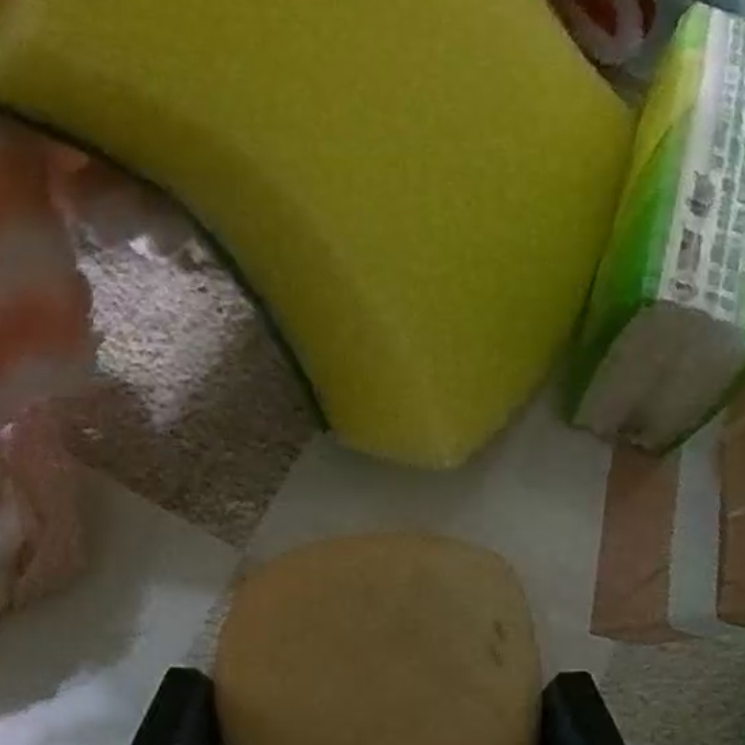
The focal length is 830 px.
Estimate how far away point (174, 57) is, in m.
0.077
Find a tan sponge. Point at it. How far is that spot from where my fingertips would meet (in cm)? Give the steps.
Where the fingertips would meet: at (375, 699), depth ≈ 12.9 cm
Tan sponge: at (378, 688), depth ≈ 10.9 cm
Forward = object depth - fingertip depth = 10.9 - 12.9 = -2.0 cm
Right of the fingertips ≈ 0.0 cm
Down from the fingertips ≈ -0.7 cm
Straight-line distance = sqrt(forward^2 + right^2 + down^2) = sqrt((-2.0)^2 + 0.0^2 + (-0.7)^2) = 2.1 cm
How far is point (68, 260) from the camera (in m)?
0.103
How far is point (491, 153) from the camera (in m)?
0.107
